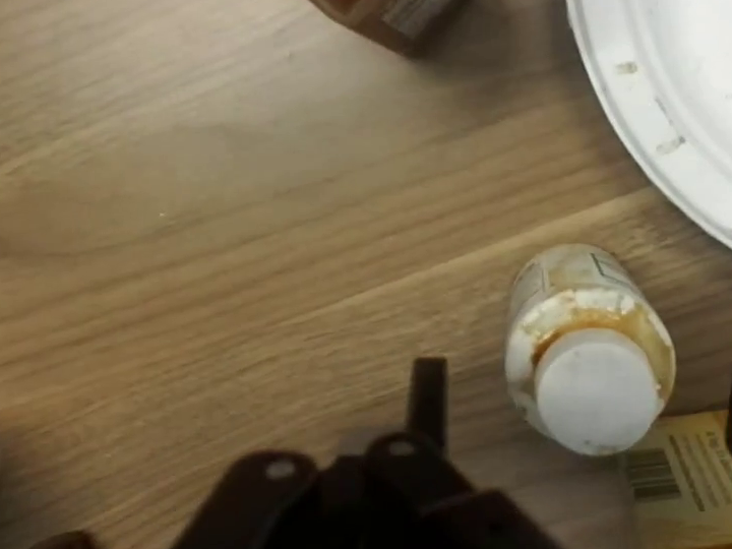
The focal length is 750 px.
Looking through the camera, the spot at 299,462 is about 5 inches away.
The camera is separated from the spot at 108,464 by 12 inches.
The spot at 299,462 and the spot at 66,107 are 8 inches apart.
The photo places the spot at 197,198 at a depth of 11 inches.
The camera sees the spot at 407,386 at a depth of 11 inches.
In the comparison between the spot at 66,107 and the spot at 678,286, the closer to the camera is the spot at 678,286.
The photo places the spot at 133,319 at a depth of 11 inches.
